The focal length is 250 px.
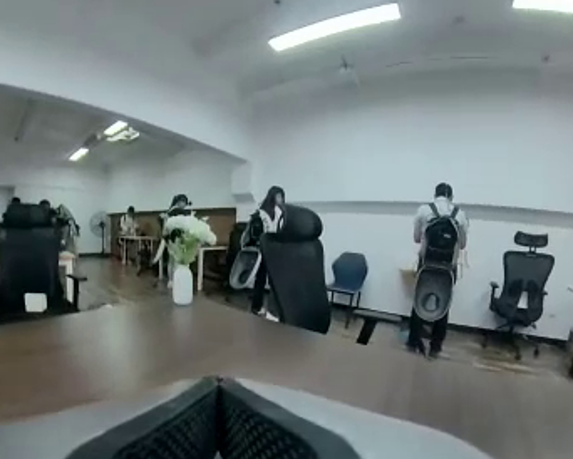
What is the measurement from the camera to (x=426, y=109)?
9.319 feet

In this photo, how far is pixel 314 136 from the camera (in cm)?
346.2

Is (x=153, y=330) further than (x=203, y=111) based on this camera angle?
No

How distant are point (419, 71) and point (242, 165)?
8.753ft

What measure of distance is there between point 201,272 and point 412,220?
2961 millimetres

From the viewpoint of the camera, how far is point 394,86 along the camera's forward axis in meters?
2.978

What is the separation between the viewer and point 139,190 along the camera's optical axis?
469.9 centimetres

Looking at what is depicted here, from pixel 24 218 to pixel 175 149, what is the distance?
3.889 m

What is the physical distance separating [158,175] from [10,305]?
4363 mm

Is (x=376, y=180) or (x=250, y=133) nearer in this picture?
(x=376, y=180)

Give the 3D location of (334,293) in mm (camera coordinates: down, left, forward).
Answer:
(850, -656, 3387)

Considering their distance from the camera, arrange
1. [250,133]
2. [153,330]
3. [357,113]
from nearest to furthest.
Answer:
1. [153,330]
2. [357,113]
3. [250,133]

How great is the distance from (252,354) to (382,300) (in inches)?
117.81

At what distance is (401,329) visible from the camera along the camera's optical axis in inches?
108.57

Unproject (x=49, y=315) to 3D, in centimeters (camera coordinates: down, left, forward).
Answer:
(50.2, 137.1, 101.4)

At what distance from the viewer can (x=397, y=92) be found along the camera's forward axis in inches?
117.03

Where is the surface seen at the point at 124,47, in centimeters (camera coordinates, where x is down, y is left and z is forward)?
(-187.9, 147.4, 190.3)

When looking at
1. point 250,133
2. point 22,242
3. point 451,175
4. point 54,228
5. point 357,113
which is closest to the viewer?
point 22,242

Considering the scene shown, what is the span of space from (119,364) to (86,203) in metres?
5.526

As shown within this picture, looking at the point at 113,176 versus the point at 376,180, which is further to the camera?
the point at 113,176

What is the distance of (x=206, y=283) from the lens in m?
3.949

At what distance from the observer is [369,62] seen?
2760 mm

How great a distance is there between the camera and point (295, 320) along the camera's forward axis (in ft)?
3.361
